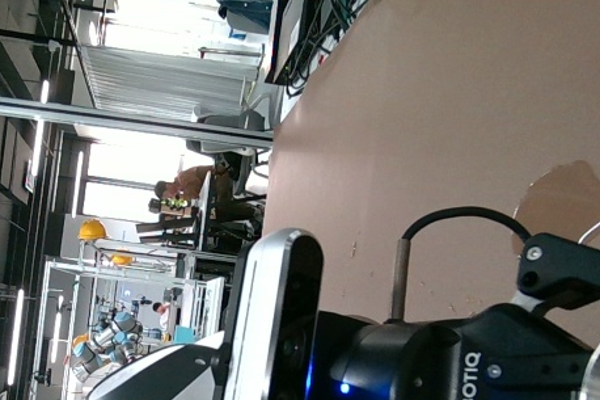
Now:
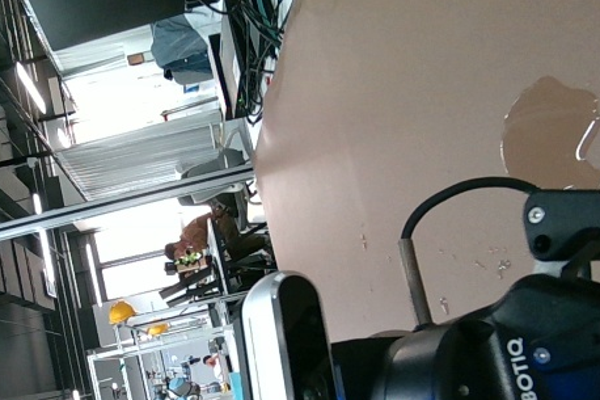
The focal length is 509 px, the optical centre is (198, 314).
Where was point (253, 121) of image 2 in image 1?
[291, 93]
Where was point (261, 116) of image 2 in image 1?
[301, 91]
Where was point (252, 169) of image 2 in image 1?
[271, 140]
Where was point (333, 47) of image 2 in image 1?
[398, 53]
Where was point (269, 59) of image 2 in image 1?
[330, 38]
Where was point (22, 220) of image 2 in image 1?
[24, 103]
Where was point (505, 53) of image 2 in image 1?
[556, 124]
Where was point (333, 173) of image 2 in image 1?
[350, 174]
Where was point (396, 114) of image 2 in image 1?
[432, 141]
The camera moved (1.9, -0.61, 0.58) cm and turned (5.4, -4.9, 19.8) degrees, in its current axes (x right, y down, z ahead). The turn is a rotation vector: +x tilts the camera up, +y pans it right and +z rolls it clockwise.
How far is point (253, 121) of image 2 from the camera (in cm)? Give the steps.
In image 1: (291, 93)
Lens distortion: small
Corrected for the turn = (291, 93) rotated by (-5.4, 4.9, -19.8) degrees = (261, 120)
Parallax in x = 261 - 253 = 8 px, too small to triangulate
Depth ≈ 130.1 cm
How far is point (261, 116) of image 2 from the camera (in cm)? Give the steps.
In image 1: (301, 91)
Lens distortion: small
Corrected for the turn = (301, 91) rotated by (-5.4, 4.9, -19.8) degrees = (269, 114)
Parallax in x = 269 - 261 = 8 px, too small to triangulate
Depth ≈ 122.4 cm
